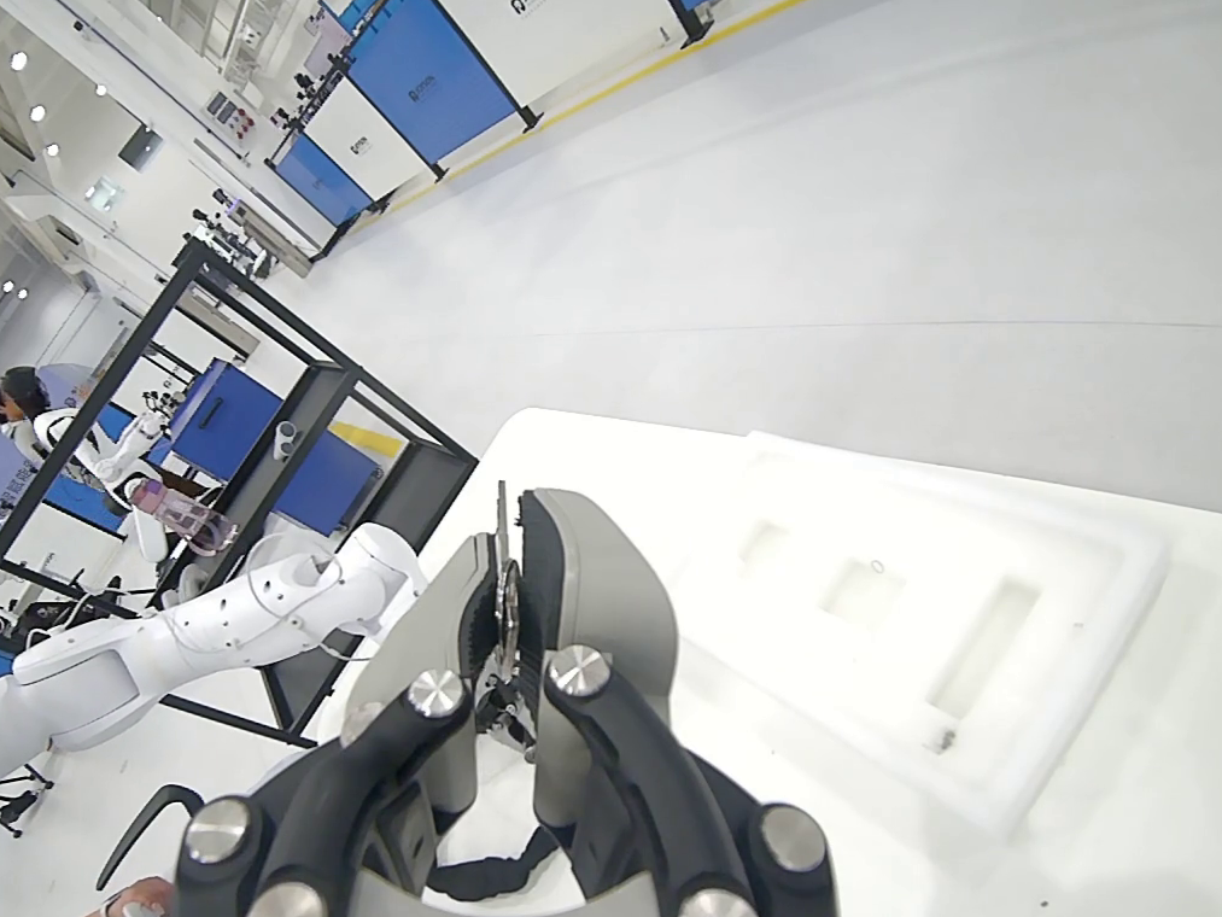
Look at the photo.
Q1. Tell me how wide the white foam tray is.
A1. Approximately 0.211 m

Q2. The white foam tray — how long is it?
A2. Approximately 0.303 m

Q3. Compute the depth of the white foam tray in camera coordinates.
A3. Approximately 0.387 m

